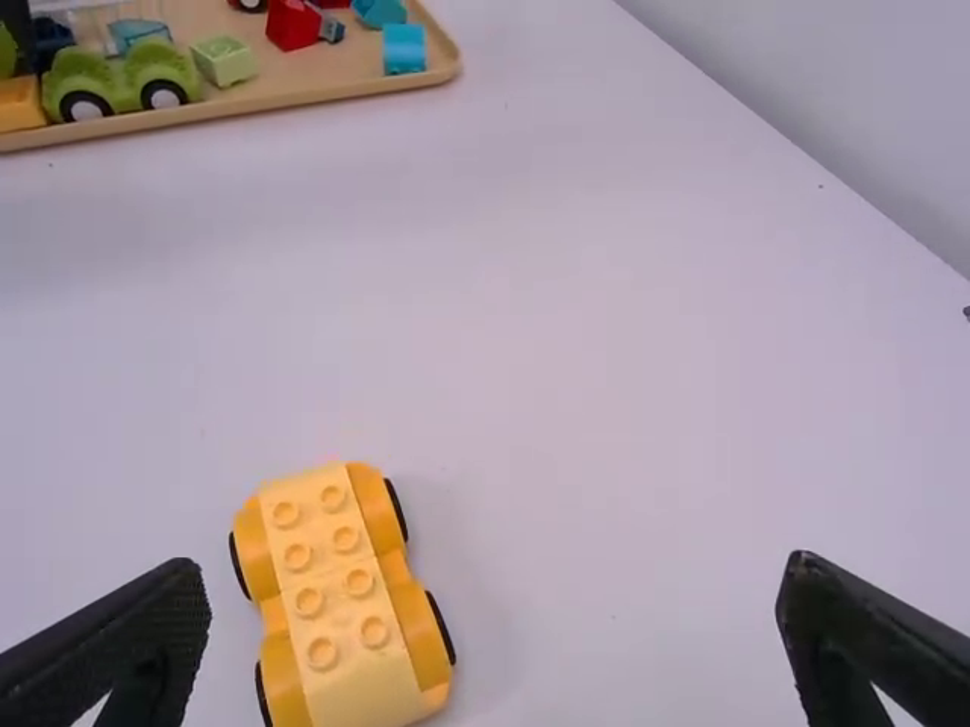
What up/down adjustment of the end effector, in its own frame, centers it on the pale yellow block seen at <355, 667>? Measure in inches. Round it. Number only. Positive means up.
=> -3
Does reaching the pale yellow block seen at <355, 667> mean moving the hand left or right?
=> left
Give me the depth of the pale yellow block seen at <355, 667>. Measure in inches. Round it. Number only.
=> 7
